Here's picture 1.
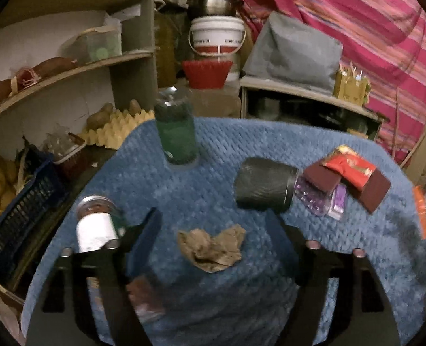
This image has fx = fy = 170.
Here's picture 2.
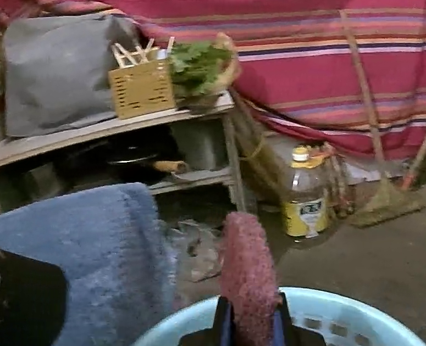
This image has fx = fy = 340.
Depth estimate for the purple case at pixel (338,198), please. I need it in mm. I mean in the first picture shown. Estimated at 213 millimetres.
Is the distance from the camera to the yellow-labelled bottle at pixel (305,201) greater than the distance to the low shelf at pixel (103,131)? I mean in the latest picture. yes
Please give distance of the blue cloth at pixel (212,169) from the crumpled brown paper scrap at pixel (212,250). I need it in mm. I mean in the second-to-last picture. It's about 154 millimetres.
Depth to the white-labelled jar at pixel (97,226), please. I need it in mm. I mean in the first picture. About 138 millimetres.
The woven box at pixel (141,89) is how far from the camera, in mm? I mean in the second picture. Roughly 823 millimetres from the viewpoint.
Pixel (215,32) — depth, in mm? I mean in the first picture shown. Somewhere near 659 millimetres.
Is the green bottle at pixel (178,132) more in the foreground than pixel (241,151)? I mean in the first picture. yes
